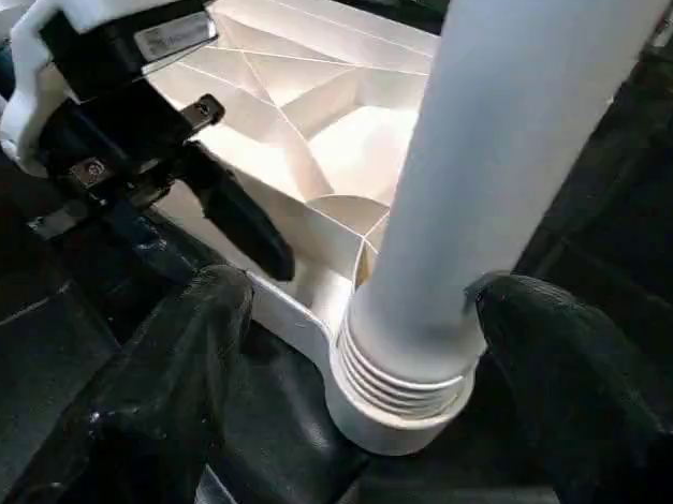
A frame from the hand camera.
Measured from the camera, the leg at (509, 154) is 0.088 m away.
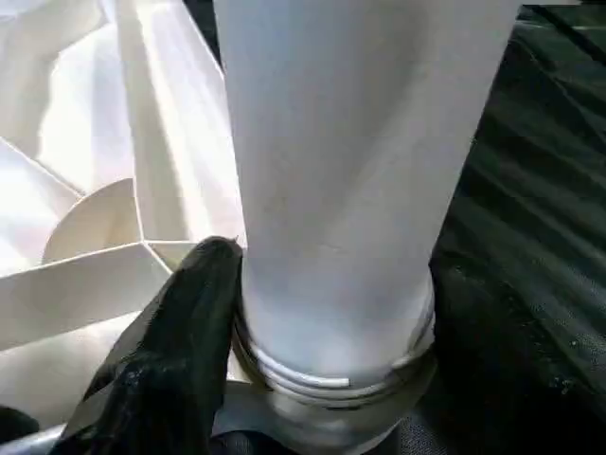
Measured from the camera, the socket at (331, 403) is 0.081 m away.
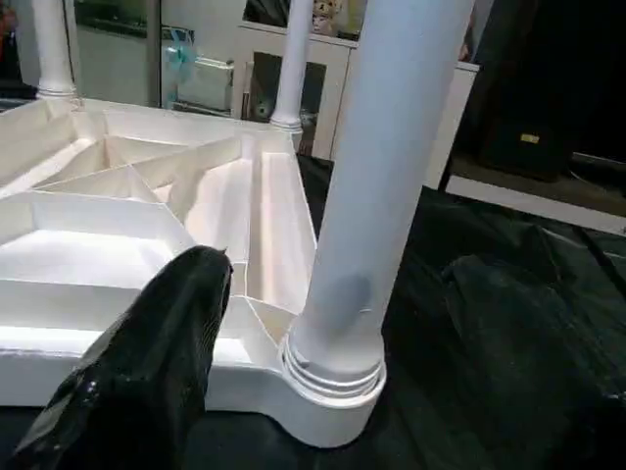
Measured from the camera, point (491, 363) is 0.087 m away.
